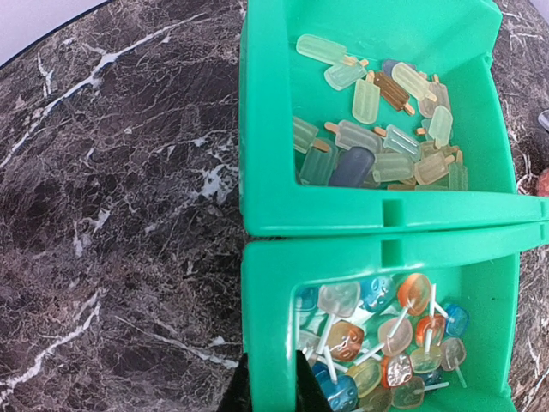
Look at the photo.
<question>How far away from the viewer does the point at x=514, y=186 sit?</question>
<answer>5.1 inches</answer>
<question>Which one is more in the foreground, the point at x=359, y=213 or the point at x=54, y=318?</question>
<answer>the point at x=359, y=213</answer>
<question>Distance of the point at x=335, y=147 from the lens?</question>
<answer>5.7 inches</answer>
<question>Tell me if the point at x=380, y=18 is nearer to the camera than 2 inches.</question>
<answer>no</answer>
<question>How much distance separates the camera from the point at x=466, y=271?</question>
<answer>6.1 inches</answer>
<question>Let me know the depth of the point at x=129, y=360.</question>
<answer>7.2 inches</answer>
